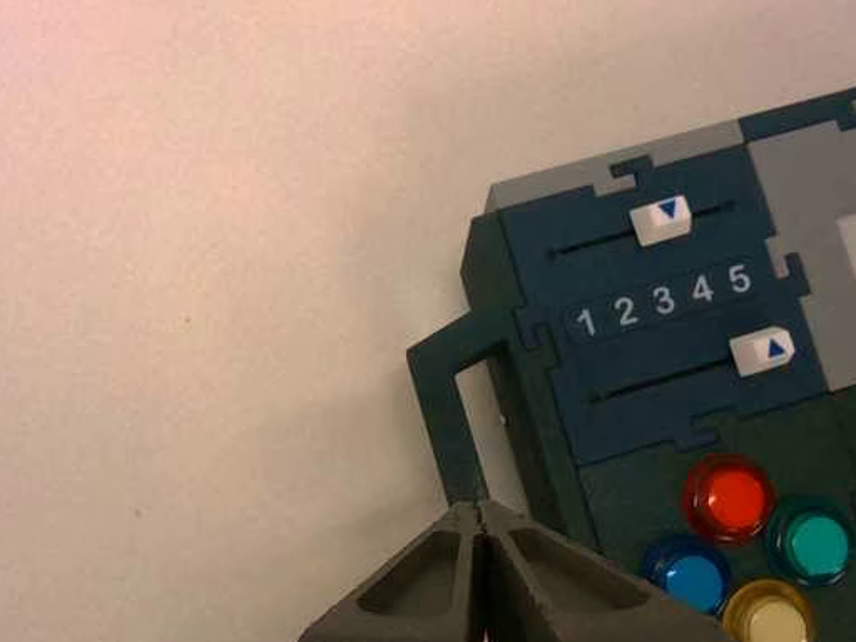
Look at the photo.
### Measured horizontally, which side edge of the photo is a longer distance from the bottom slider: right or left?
Left

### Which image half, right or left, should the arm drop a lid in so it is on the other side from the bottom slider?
Left

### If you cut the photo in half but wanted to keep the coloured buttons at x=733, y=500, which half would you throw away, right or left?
Left

